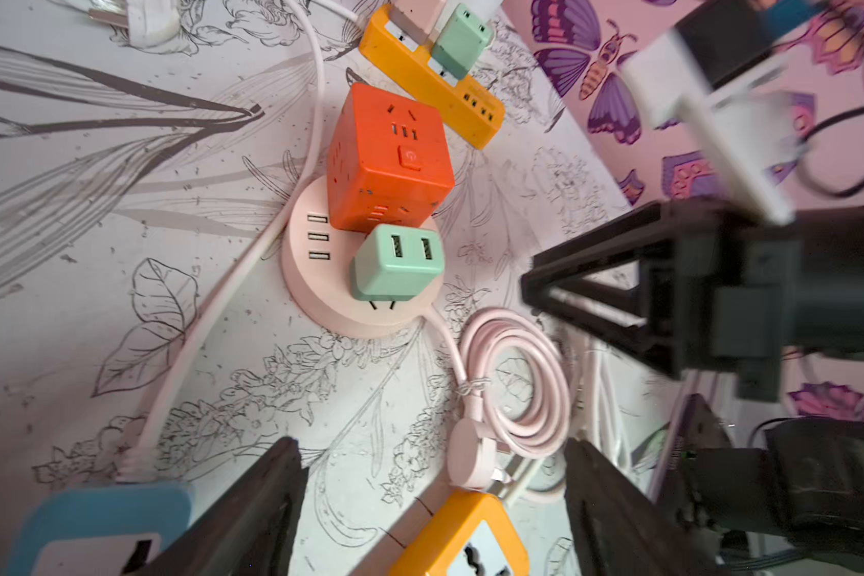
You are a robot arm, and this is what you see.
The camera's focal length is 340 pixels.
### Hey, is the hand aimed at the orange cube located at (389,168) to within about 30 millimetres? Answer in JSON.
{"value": false}

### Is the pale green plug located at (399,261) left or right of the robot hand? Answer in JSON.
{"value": "left"}

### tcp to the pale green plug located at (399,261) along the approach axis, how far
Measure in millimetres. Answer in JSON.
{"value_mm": 97}

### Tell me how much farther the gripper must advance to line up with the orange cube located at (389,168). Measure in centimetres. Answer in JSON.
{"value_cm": 12.3}

